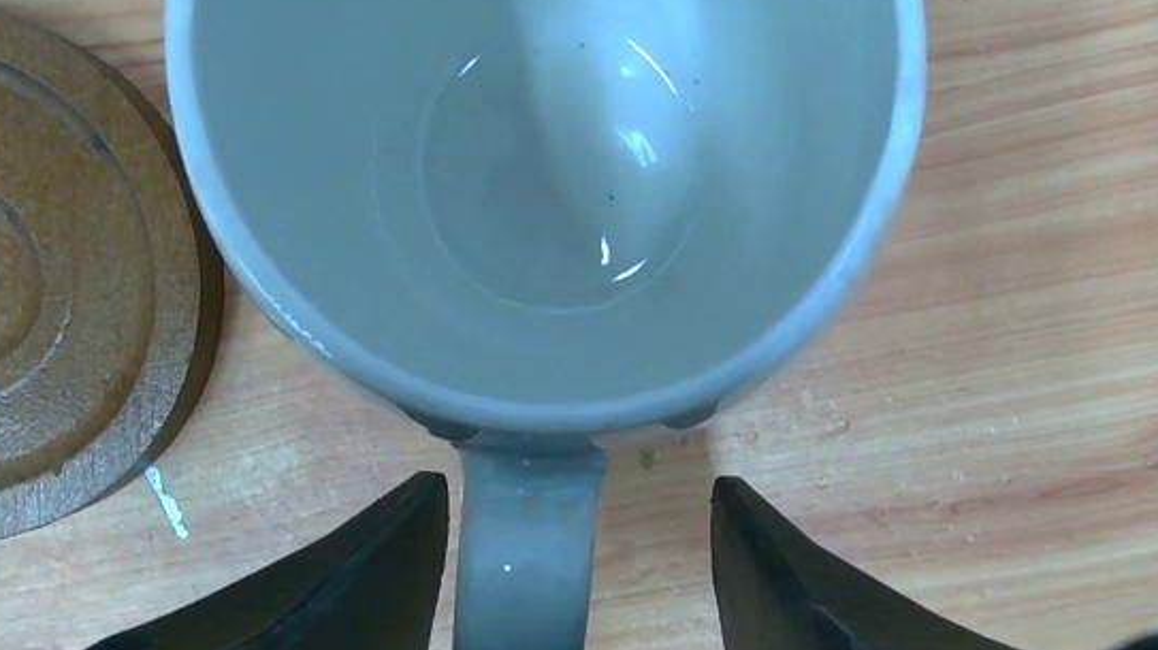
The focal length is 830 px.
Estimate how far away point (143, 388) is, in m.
0.169
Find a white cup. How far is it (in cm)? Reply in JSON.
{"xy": [549, 150], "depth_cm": 14.5}
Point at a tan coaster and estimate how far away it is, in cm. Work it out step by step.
Pixel: (79, 278)
Edges: (79, 50), (79, 508)
Size in pixels = 508 - 50 = 458 px
Actual size ≈ 9.2 cm
Depth = focal length × actual size / size in pixels = 830 × 9.2 / 458 = 16.7 cm
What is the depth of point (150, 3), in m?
0.169
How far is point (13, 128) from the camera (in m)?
0.163
